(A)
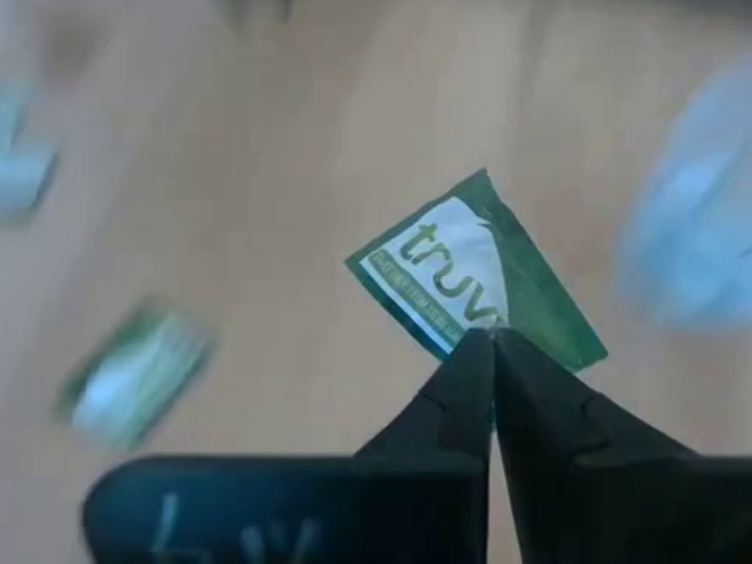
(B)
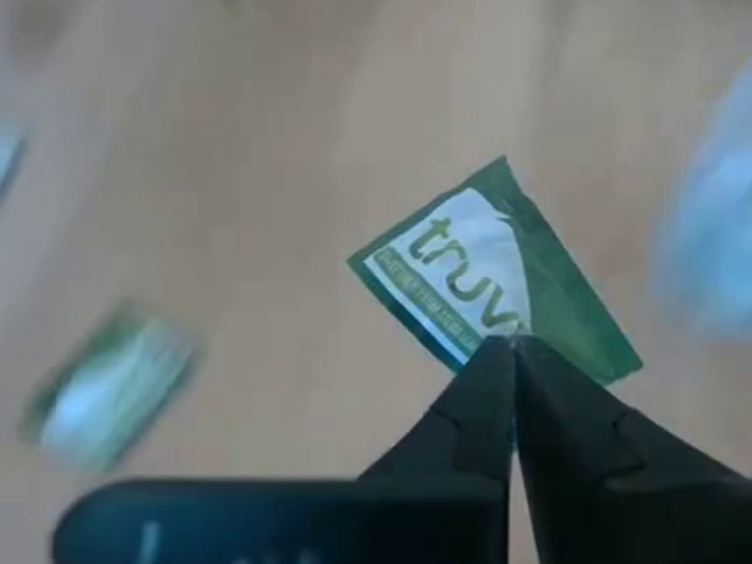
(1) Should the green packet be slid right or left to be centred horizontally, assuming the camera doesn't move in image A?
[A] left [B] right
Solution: B
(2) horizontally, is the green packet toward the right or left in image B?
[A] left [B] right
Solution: A
